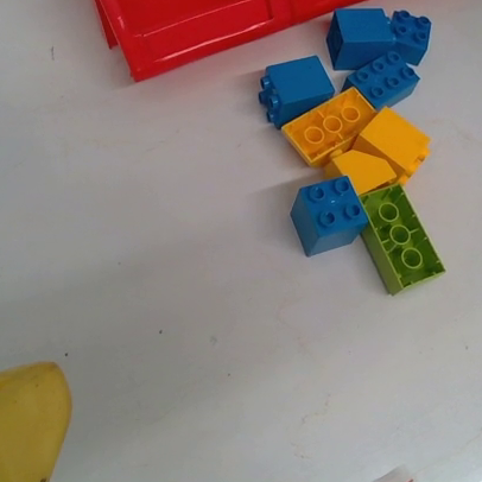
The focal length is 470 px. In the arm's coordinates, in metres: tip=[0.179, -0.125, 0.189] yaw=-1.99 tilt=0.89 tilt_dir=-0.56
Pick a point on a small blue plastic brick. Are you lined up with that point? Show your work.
Small blue plastic brick: pixel (328, 213)
Spot straight below the gripper: (246, 410)
Error right in the picture ≈ 0.040 m
Error up in the picture ≈ 0.101 m
Picture right, in the arm's axes = (cos(yaw), sin(yaw)) = (cos(-1.99), sin(-1.99)) = (-0.407, -0.913)
Picture up, in the arm's axes = (-sin(yaw), cos(yaw)) = (0.913, -0.407)
Move = error right · picture right + error up · picture up = 0.040 · (-0.407, -0.913) + 0.101 · (0.913, -0.407) = (0.076, -0.078) m
Target = tip + move = (0.179, -0.125) + (0.076, -0.078) = (0.255, -0.203) m
Distance to move = √(0.076² + (-0.078)²) = 0.109 m
Lined up (within 0.02 m)? 0.109 ≥ 0.02, so no
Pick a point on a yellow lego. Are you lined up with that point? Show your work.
Yellow lego: pixel (324, 132)
Spot straight below the gripper: (246, 410)
Error right in the picture ≈ 0.045 m
Error up in the picture ≈ 0.169 m
Picture right, in the arm's axes = (cos(yaw), sin(yaw)) = (cos(-1.99), sin(-1.99)) = (-0.407, -0.913)
Picture up, in the arm's axes = (-sin(yaw), cos(yaw)) = (0.913, -0.407)
Move = error right · picture right + error up · picture up = 0.045 · (-0.407, -0.913) + 0.169 · (0.913, -0.407) = (0.136, -0.110) m
Target = tip + move = (0.179, -0.125) + (0.136, -0.110) = (0.315, -0.235) m
Distance to move = √(0.136² + (-0.110)²) = 0.175 m
Lined up (within 0.02 m)? 0.175 ≥ 0.02, so no
